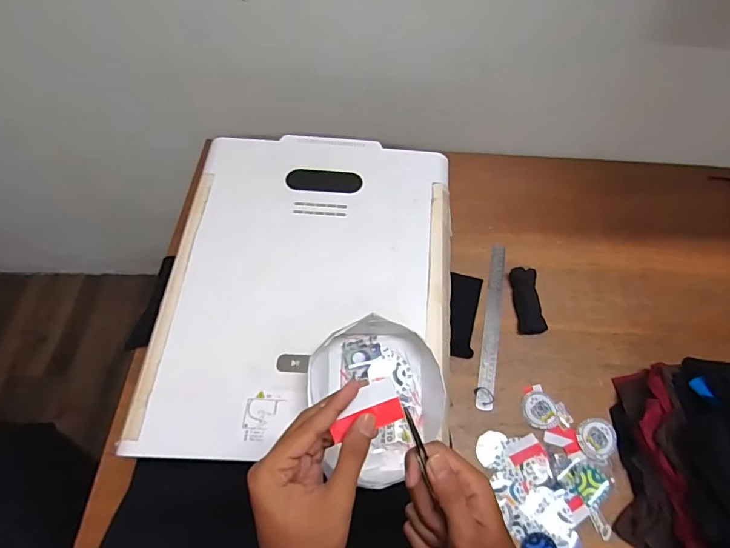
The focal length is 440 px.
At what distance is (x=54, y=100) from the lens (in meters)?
1.743

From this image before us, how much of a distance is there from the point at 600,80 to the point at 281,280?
0.857 m

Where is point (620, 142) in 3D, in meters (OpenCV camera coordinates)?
(0.638, -0.330, 1.033)

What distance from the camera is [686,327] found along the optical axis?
76.6cm

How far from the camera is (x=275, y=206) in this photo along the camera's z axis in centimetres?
71.1

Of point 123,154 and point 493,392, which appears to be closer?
point 493,392

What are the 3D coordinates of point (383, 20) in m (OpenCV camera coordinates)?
(0.059, -0.761, 1.319)

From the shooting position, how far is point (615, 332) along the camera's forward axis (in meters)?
0.761

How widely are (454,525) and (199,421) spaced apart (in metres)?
0.368

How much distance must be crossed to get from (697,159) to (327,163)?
91.0 centimetres

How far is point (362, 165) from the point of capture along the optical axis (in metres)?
0.741

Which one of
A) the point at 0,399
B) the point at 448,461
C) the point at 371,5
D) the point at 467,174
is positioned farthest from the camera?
the point at 0,399

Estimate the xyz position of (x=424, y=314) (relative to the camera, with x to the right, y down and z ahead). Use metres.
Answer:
(0.087, 0.058, 0.620)

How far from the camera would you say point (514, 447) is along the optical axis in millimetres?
689

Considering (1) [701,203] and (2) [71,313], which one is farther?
(2) [71,313]

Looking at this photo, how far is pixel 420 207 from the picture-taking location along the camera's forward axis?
0.699 metres

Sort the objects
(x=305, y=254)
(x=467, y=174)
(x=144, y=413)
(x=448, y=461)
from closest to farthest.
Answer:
(x=448, y=461)
(x=144, y=413)
(x=305, y=254)
(x=467, y=174)

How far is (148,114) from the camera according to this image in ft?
6.158

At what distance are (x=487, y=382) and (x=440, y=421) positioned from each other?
221 mm

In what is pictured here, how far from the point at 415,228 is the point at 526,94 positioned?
0.654 metres

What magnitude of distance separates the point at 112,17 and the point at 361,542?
185.5cm

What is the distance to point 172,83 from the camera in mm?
1844

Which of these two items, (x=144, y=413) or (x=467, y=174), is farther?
(x=467, y=174)
